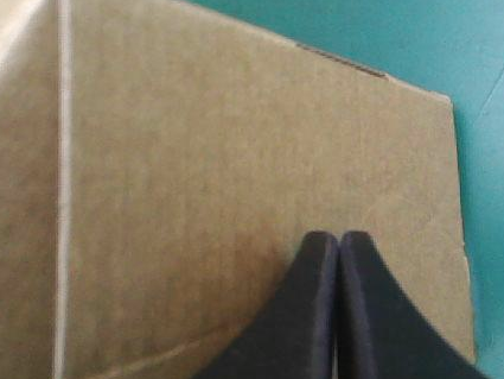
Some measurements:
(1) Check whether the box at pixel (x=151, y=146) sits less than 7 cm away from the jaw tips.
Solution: yes
